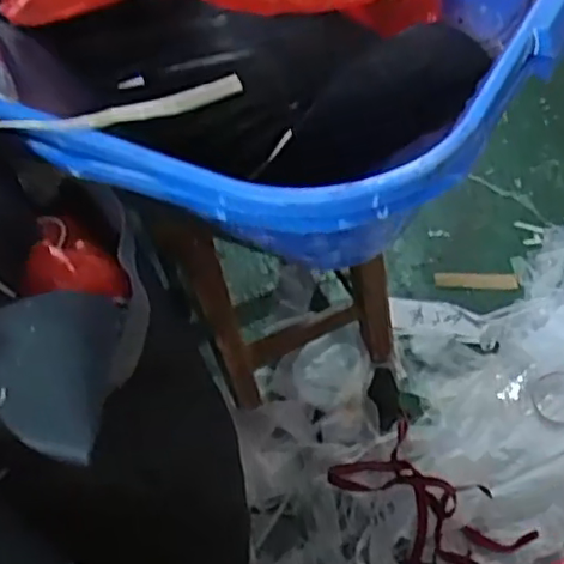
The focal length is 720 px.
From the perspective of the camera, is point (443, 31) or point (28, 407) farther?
point (443, 31)

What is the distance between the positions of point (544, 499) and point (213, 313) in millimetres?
469

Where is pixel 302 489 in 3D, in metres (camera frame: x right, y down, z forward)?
(0.028, 0.260, 0.915)

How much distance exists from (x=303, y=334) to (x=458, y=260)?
0.349 m

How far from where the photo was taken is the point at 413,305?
43.54 inches

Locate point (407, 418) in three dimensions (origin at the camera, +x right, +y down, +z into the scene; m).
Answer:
(0.173, 0.188, 0.979)

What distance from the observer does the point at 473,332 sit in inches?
41.09

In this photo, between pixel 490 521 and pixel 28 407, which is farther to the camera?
pixel 490 521

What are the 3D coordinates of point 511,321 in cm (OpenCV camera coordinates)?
(33.7, 5.8, 102.5)

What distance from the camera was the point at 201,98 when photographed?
1.132ft

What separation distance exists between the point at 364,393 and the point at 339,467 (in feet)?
0.408

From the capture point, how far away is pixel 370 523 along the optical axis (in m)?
0.878

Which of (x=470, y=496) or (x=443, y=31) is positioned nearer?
(x=443, y=31)

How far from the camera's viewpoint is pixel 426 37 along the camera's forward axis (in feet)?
1.912

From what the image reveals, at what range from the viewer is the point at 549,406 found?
0.932 m

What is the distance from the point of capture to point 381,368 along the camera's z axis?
1.031 metres

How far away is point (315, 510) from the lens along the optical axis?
0.900 metres

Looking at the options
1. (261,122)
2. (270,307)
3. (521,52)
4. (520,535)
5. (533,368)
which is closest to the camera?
(521,52)

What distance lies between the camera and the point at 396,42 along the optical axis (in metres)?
0.571

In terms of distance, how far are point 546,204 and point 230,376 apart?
66.0cm

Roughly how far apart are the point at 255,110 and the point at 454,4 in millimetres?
305

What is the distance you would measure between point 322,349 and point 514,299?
11.93 inches

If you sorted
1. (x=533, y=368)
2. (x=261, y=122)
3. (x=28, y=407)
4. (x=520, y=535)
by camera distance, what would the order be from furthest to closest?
1. (x=533, y=368)
2. (x=520, y=535)
3. (x=261, y=122)
4. (x=28, y=407)
